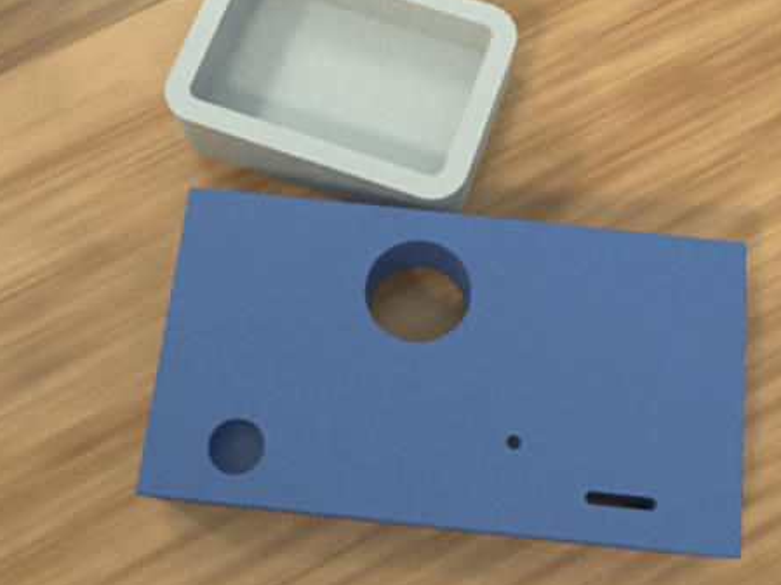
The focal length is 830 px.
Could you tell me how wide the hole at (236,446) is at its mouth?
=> about 0.017 m
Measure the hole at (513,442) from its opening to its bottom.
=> about 0.006 m
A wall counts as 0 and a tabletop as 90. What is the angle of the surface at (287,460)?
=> about 90°
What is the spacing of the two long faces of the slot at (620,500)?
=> about 0.004 m
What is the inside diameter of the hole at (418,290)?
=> about 0.033 m
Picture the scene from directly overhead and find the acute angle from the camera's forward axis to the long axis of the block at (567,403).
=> about 79°
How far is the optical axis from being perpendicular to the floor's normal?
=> about 72°
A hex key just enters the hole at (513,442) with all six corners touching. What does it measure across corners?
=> about 0.004 m
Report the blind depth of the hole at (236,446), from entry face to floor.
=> about 0.010 m
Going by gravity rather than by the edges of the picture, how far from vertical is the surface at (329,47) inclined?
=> about 90°
